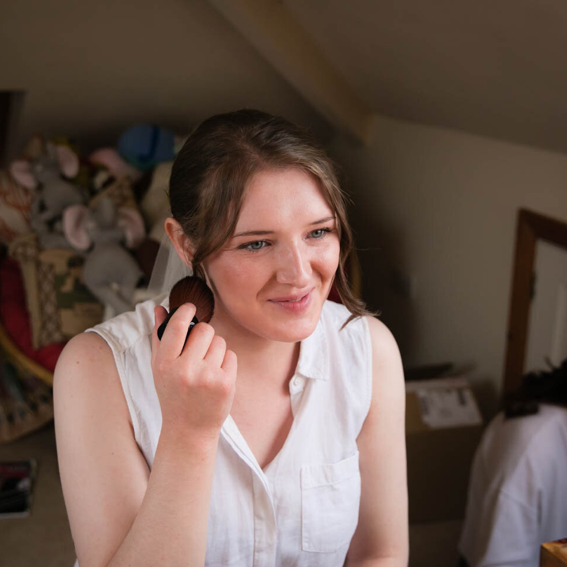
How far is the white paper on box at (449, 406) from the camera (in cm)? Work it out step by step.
Edges: (406, 393), (473, 393)
Real span ≈ 24.1 cm
Span in the image = 473 − 406 = 67 px
Focal length ≈ 730 px
Distance from the camera = focal length × real span ÷ span in the image = 730 × 24.1 ÷ 67 = 262.6 cm
